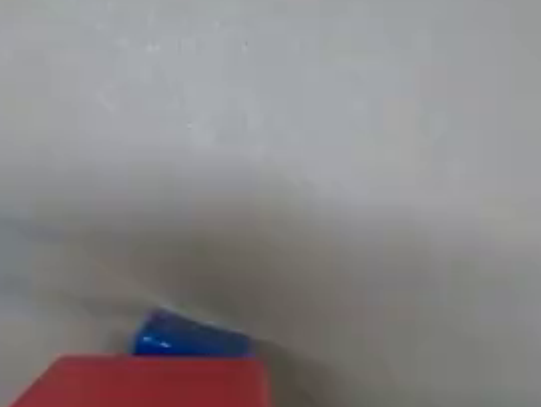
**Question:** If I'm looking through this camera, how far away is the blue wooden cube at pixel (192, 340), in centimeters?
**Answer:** About 21.7 cm.

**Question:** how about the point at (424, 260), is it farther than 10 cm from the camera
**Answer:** Yep.

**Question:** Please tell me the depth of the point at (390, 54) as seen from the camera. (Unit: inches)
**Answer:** About 9.3 in.

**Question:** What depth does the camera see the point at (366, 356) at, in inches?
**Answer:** About 9.4 in.

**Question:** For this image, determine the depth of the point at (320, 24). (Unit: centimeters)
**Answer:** About 23.5 cm.

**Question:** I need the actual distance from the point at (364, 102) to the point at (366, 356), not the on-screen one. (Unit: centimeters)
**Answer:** About 7.7 cm.

